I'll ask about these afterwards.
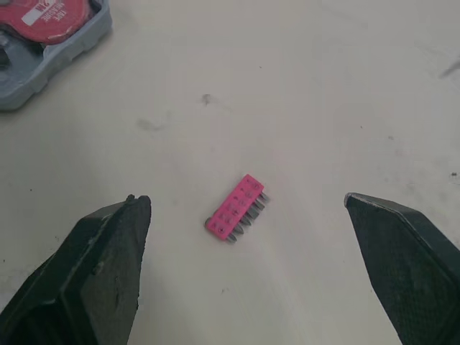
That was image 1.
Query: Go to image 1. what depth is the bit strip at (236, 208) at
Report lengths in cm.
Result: About 18.5 centimetres
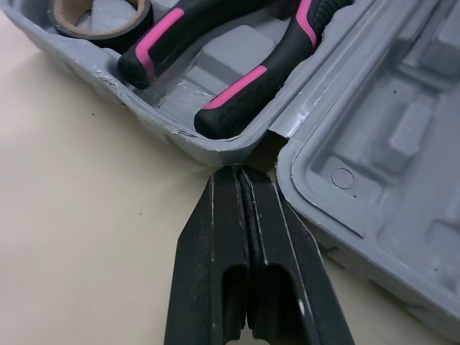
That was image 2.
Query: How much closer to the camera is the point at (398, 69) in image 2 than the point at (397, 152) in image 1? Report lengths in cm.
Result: 10.6 centimetres
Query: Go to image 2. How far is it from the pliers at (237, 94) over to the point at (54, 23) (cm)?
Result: About 8.2 centimetres
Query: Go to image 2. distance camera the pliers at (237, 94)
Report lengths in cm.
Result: About 9.8 centimetres
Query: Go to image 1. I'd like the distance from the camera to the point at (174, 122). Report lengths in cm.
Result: About 21.8 centimetres
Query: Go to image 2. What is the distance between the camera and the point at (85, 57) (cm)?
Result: About 9.9 centimetres
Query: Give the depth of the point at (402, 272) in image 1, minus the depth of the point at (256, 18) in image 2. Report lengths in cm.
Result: -6.0 centimetres
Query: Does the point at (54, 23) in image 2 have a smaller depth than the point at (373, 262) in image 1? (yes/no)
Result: No
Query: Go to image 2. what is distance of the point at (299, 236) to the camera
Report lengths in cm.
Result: About 6.1 centimetres
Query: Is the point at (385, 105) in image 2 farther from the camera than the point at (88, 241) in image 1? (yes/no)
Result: Yes
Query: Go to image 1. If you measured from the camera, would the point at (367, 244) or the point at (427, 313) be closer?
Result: The point at (427, 313)
